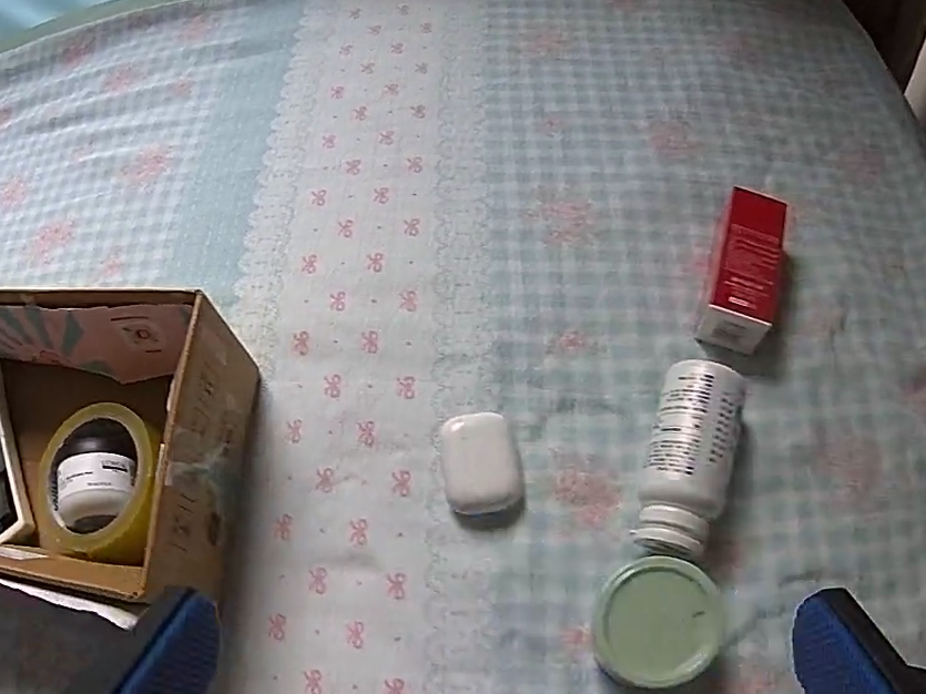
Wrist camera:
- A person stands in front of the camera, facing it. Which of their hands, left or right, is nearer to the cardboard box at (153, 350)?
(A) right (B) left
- A
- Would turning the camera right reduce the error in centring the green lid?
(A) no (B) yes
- B
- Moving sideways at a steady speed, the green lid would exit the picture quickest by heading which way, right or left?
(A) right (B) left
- A
